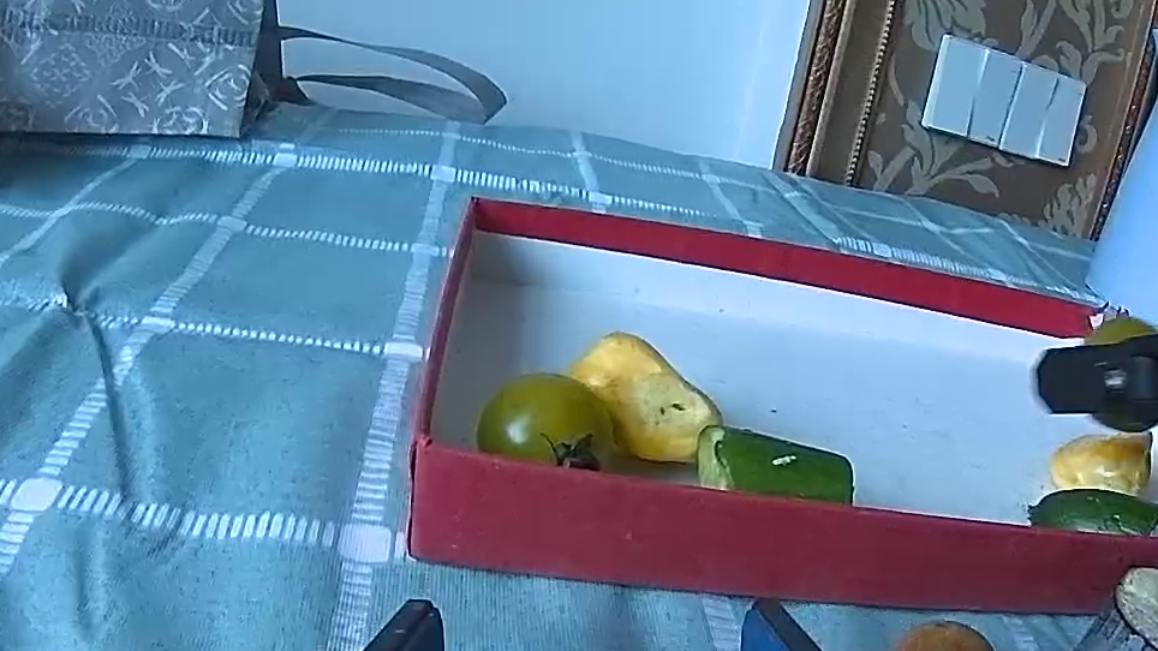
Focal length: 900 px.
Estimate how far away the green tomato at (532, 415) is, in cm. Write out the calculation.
Physical size ≈ 3.3 cm
Edges: (484, 407), (613, 429)
Size in pixels = sqrt((613 - 484)^2 + (429 - 407)^2) = 131 px
Distance from the camera = focal length * physical size / size in pixels = 900 * 3.3 / 131 = 22.7 cm
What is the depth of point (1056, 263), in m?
0.618
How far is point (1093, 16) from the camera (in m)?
0.715
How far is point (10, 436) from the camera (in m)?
0.216
